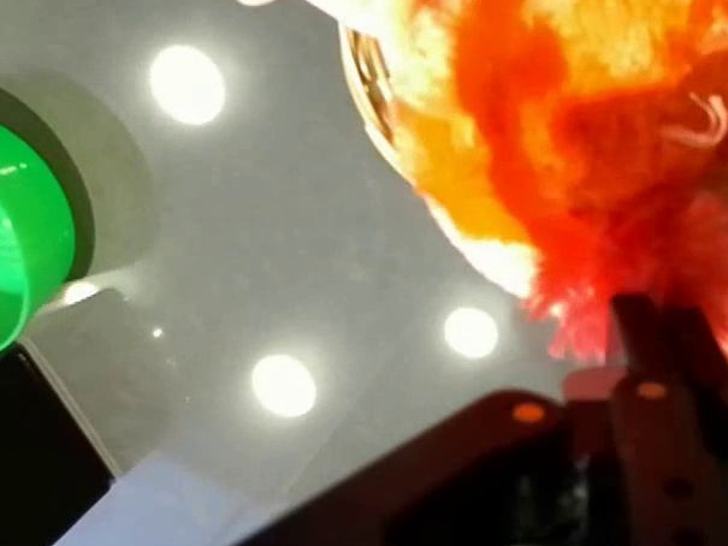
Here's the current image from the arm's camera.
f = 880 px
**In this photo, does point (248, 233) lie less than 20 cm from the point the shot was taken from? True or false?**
False

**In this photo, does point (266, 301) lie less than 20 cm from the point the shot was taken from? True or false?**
False

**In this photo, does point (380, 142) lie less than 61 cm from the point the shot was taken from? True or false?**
True

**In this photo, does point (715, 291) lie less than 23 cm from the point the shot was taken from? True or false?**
True

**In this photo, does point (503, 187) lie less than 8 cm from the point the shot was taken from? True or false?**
False

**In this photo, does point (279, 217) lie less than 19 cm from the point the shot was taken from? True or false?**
False

